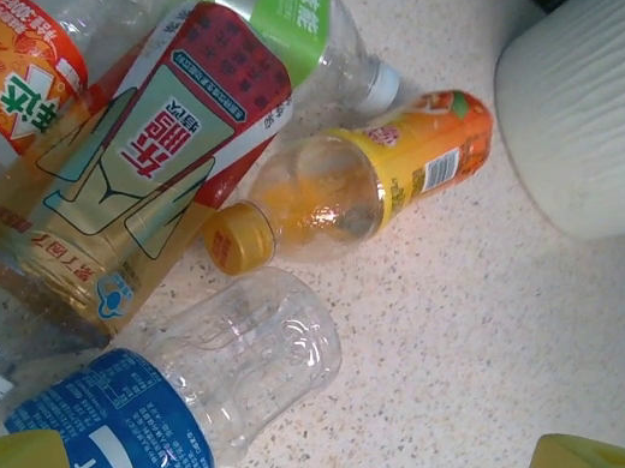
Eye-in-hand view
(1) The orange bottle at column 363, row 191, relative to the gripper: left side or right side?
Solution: right
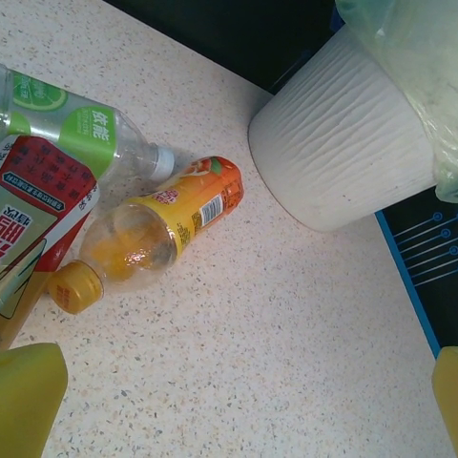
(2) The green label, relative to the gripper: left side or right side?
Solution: left
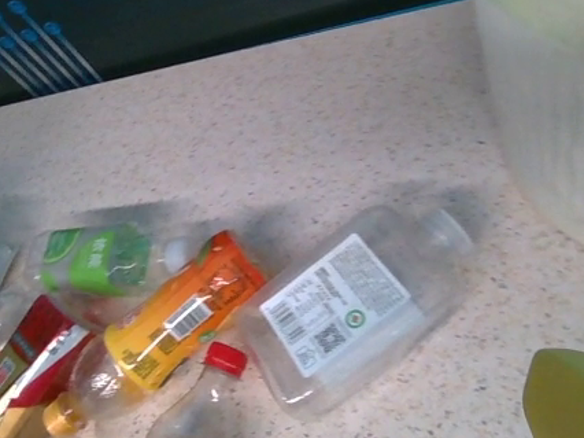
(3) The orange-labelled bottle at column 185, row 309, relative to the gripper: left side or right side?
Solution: left
